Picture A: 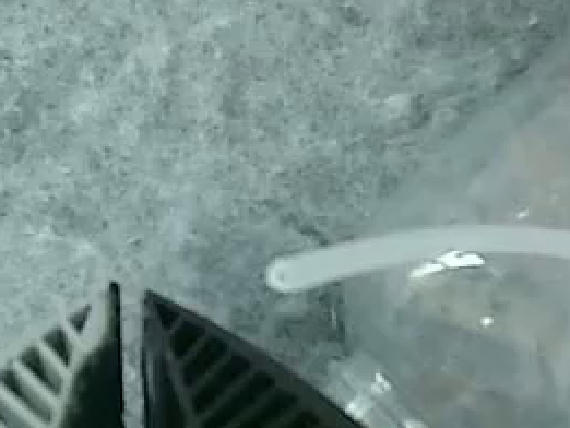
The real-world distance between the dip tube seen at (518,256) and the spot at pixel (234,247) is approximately 4.6 cm.
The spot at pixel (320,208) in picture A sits 16.7 cm from the camera.
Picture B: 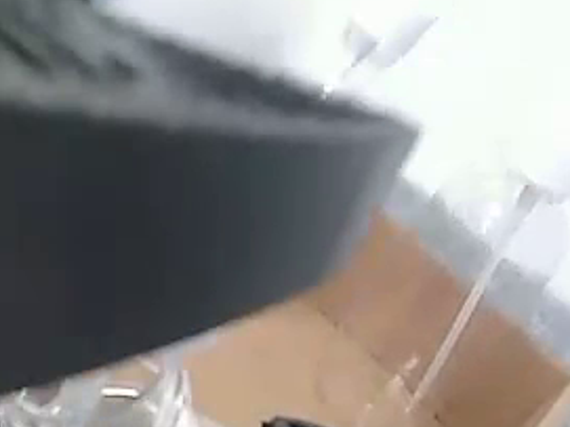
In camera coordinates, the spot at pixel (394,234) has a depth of 33.6 cm.
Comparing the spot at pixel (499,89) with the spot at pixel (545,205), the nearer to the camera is the spot at pixel (545,205).
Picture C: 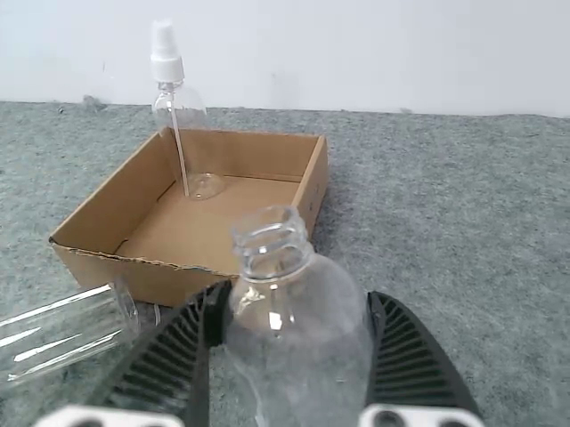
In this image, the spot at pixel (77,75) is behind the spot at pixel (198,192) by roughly 14.7 cm.
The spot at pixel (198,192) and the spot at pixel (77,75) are 29.1 cm apart.
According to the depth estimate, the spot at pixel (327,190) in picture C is 37.1 cm from the camera.
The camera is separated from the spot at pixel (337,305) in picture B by 35.5 cm.
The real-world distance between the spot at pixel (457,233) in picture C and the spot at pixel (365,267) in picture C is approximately 8.0 cm.
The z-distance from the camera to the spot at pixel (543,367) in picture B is 32.0 cm.
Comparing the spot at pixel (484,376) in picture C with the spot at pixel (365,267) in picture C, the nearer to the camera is the spot at pixel (484,376) in picture C.
